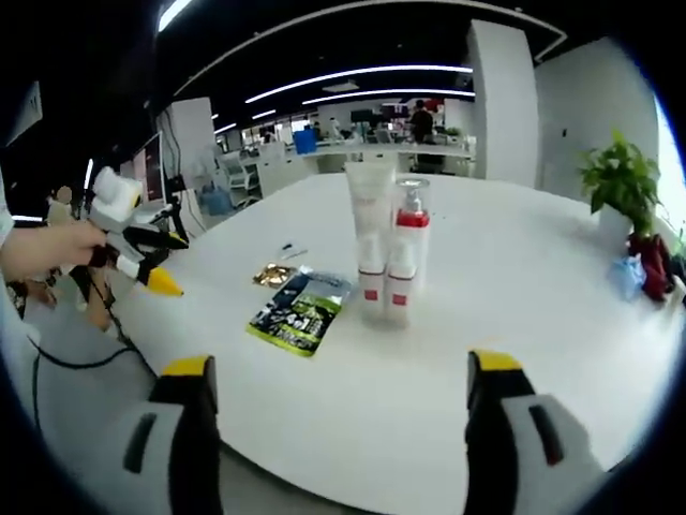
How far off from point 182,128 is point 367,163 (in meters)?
4.844

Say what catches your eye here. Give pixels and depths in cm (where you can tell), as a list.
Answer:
- green-and-black sachet [294, 310]: 30.9 cm
- small clear sachet [288, 254]
- white table [504, 279]: 30.6 cm
- tall white tube [371, 214]: 25.4 cm
- potted plant [622, 182]
- gold sachet [273, 277]: 39.3 cm

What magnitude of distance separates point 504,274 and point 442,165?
10.278ft

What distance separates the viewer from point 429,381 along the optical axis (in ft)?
0.639

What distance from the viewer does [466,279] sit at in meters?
0.324

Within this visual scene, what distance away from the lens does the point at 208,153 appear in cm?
337.6

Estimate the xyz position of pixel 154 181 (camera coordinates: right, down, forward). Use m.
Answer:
(-0.600, -0.240, 0.510)

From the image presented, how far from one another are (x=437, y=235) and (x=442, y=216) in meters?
0.120

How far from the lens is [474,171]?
243.4 cm

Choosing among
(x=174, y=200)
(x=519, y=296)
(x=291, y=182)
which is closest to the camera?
(x=519, y=296)

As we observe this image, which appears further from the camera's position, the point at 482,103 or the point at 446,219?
the point at 482,103

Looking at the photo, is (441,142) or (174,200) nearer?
(174,200)

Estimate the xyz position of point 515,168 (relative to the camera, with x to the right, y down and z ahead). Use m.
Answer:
(1.996, -0.999, 1.860)

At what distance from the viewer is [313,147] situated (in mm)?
2772

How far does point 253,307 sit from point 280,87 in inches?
214.06

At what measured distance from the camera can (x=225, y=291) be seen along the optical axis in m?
0.370

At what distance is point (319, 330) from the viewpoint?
0.899ft

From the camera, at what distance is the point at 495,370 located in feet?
0.235
